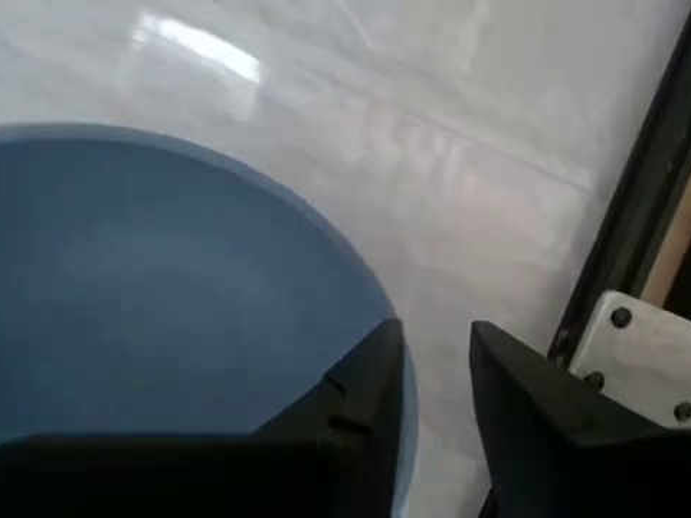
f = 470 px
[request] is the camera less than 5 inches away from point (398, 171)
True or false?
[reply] false
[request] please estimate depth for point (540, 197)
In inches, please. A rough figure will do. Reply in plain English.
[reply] Roughly 8 inches.
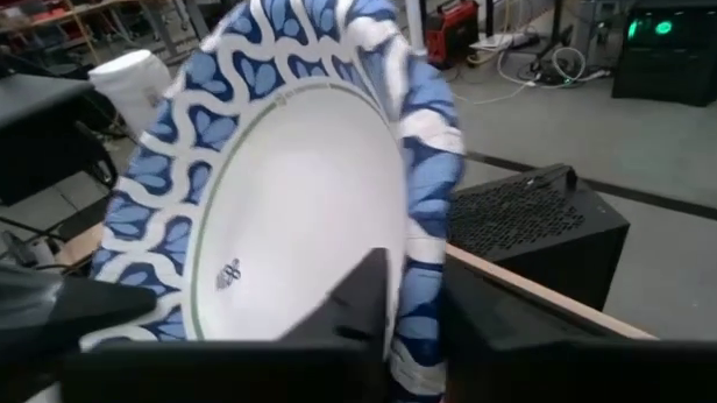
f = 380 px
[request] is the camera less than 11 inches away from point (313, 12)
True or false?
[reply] true
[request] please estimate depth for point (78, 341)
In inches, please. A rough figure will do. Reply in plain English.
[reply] Roughly 6 inches.
